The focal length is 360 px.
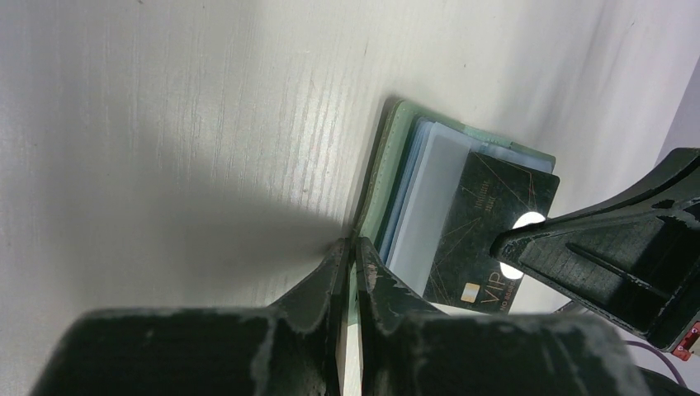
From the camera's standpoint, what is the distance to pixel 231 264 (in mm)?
116

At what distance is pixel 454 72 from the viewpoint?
0.527 feet

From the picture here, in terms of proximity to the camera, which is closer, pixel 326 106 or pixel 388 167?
pixel 326 106

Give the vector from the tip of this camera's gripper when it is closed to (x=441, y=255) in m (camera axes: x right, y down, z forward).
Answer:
(0.045, 0.010, 0.031)

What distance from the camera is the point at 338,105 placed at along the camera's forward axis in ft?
0.407

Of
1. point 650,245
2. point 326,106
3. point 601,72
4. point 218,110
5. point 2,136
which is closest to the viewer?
point 2,136

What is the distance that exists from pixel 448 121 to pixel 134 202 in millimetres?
131

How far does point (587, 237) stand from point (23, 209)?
0.217 metres

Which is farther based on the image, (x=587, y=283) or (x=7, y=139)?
(x=587, y=283)

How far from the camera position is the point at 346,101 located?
0.413ft

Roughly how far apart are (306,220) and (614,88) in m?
0.333

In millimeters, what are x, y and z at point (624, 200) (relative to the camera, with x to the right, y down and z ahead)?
(141, 1, 186)

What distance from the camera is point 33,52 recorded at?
7.1 cm

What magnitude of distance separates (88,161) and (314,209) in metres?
0.069

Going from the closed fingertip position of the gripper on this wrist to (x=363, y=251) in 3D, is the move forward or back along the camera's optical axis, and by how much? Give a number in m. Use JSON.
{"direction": "back", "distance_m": 0.027}

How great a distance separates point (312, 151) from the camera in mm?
123

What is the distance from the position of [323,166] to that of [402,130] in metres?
0.037

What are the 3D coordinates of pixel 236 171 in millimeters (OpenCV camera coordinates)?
(-36, -8, 107)

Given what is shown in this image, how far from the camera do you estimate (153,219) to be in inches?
3.76

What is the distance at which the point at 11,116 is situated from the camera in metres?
0.072

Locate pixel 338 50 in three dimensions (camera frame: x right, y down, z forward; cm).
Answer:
(-0.6, -4.9, 11.7)

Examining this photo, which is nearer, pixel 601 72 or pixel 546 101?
pixel 546 101

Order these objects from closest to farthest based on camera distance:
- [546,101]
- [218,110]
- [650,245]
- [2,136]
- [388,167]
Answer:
[2,136] → [218,110] → [388,167] → [650,245] → [546,101]

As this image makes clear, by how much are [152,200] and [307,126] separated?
5.1 cm

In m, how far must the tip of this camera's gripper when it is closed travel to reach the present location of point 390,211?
0.021

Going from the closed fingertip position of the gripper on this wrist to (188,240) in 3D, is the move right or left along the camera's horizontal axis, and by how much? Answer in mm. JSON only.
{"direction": "left", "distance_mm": 47}

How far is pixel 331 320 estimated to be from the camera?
0.068 m
